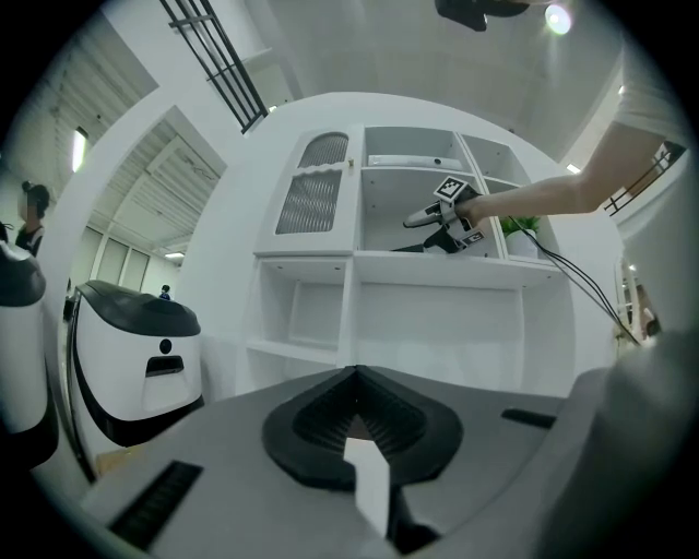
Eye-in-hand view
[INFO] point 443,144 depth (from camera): 561 mm
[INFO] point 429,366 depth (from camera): 513 mm
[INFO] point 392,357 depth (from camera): 542 mm
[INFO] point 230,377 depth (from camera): 618 mm
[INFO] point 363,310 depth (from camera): 600 mm
